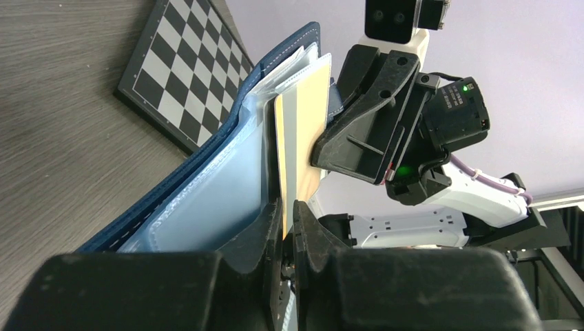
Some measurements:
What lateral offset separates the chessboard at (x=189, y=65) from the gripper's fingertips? left: 14cm
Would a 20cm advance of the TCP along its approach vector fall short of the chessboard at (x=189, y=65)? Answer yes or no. yes
